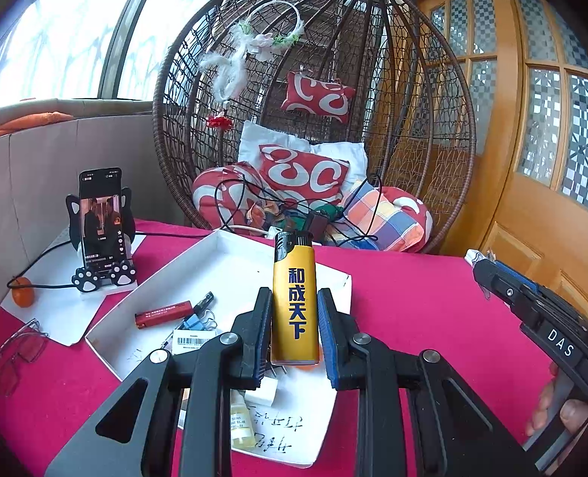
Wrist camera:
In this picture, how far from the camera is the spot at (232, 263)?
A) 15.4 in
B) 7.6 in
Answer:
A
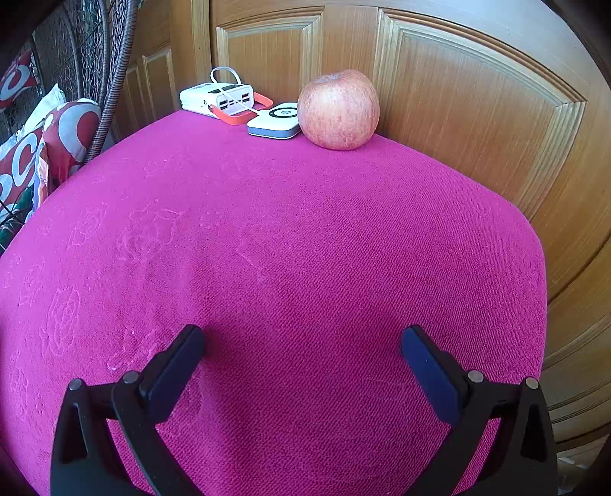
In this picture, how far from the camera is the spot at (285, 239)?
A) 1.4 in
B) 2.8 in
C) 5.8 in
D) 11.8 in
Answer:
C
